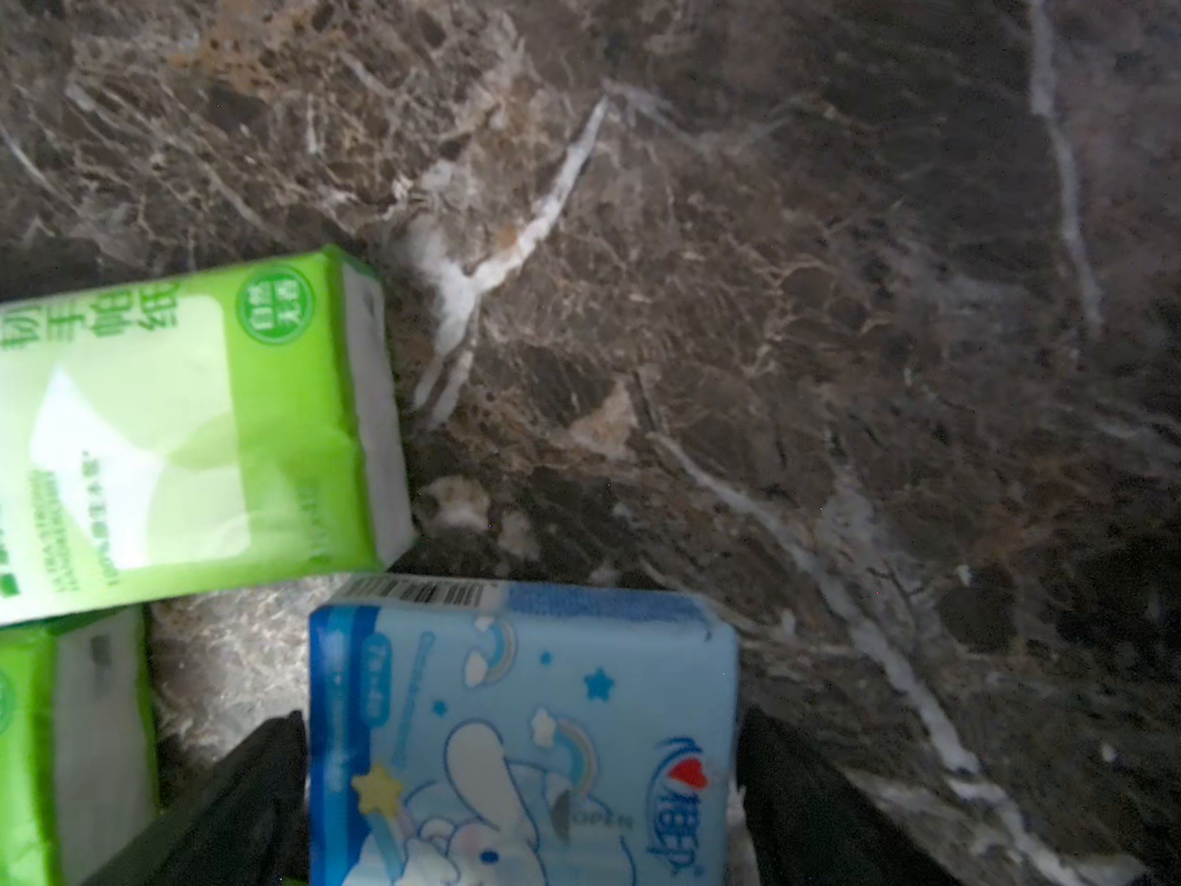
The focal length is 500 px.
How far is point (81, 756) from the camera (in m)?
0.094
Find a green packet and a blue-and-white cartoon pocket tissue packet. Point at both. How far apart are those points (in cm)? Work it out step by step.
Green packet: at (168, 425), depth ~ 8.1 cm
Blue-and-white cartoon pocket tissue packet: at (525, 716), depth ~ 7.9 cm
Difference across the image ~ 7.2 cm
Depth difference = 8.1 - 7.9 = 0.2 cm
Straight-line distance = sqrt(difference across the image**2 + depth difference**2) = sqrt(7.2**2 + 0.2**2) = 7.2 cm
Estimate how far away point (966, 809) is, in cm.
10.6
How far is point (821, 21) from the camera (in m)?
0.099
